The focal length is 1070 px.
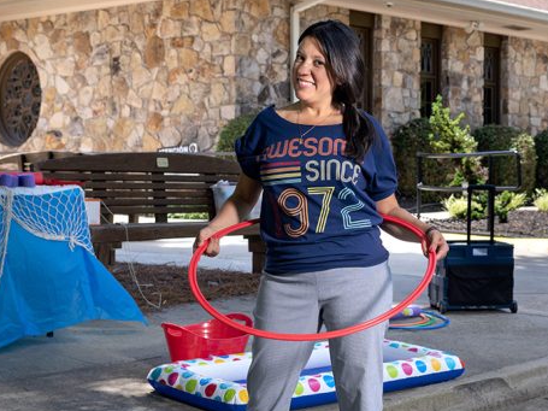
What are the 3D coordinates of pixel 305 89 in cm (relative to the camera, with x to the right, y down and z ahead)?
(11, -40, 367)

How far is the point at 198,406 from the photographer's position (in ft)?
17.4

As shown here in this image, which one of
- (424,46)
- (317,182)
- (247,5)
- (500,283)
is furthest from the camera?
(424,46)

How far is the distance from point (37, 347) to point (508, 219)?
37.3ft

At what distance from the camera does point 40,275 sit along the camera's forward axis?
6.69 metres

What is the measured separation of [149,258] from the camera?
12175 mm

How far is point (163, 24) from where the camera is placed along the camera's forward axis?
18.0m

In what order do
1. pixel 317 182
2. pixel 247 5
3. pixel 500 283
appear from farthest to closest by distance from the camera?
pixel 247 5 → pixel 500 283 → pixel 317 182

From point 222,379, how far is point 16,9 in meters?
15.7

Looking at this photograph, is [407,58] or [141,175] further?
[407,58]

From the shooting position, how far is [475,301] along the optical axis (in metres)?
8.22

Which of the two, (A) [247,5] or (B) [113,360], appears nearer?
(B) [113,360]

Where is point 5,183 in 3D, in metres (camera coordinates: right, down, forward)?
(-1.63, -0.13, 6.58)

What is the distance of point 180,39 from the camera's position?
17727 mm

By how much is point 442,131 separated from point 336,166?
51.8 feet

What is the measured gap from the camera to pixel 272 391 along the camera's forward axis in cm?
371

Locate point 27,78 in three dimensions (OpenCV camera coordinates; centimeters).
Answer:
(-477, -245, 2089)

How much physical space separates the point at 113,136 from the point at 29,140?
7.89 feet

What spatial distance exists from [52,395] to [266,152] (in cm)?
239

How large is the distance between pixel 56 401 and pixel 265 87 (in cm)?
1256

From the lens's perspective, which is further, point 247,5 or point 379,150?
point 247,5

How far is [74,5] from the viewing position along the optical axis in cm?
1910

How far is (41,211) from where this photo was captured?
21.9ft
